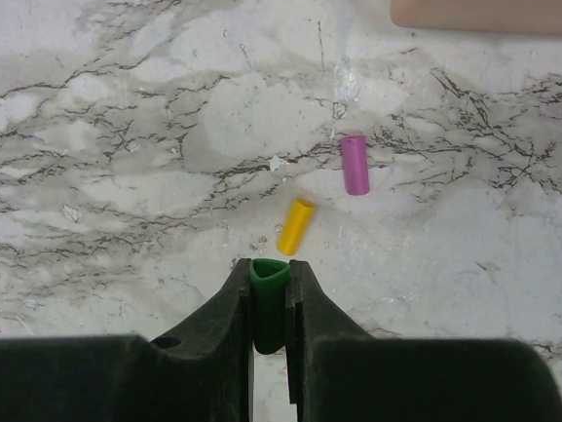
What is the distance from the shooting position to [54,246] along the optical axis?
0.230 m

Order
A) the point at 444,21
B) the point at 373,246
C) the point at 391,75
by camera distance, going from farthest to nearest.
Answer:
the point at 373,246 → the point at 391,75 → the point at 444,21

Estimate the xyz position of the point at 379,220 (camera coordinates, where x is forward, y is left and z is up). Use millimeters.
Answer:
(215, -56, -6)

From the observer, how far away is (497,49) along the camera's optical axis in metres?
0.189

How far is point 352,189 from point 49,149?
0.168m

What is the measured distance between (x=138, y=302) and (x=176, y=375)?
0.208 metres

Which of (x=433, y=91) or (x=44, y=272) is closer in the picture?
(x=433, y=91)

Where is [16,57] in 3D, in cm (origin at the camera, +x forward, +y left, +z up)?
(20.3, 13.8, 8.0)

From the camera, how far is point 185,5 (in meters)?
0.192

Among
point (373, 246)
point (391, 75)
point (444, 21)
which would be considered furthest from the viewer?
point (373, 246)

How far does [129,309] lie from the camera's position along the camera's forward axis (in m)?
0.238

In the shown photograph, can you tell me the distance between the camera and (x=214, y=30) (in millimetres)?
195

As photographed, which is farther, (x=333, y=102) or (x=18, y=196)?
(x=18, y=196)

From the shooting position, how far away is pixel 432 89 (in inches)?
7.71

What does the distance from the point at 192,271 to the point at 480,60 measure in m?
0.194

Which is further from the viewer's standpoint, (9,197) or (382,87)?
(9,197)

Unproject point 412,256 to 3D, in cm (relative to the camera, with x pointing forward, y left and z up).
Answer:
(21.9, -7.6, -2.7)

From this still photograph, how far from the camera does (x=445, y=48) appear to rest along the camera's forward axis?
0.625 ft

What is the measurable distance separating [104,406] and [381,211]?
0.643 ft

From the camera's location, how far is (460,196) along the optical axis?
0.685ft

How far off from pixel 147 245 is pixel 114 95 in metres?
0.084

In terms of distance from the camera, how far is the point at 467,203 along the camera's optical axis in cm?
21.0

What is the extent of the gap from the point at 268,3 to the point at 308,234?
12.1 cm
